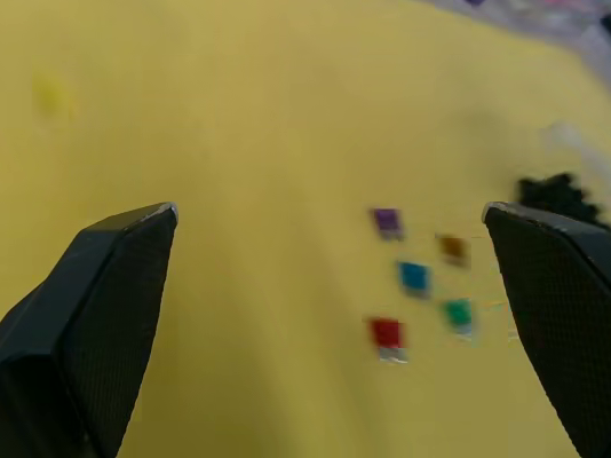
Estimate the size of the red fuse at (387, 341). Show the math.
Actual span ~ 1.9 cm
Opposite edges: (384, 318), (391, 360)
Span in the image = sqrt((391 - 384)**2 + (360 - 318)**2) = 43 px
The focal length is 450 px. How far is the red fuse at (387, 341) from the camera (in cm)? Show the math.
Depth = focal length * actual span / span in the image = 450 * 1.9 / 43 = 19.9 cm
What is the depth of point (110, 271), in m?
0.068
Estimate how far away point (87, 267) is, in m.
0.067
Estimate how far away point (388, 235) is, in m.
0.241
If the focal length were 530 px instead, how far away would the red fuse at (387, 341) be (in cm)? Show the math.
Depth = focal length * actual span / span in the image = 530 * 1.9 / 43 = 23.4 cm
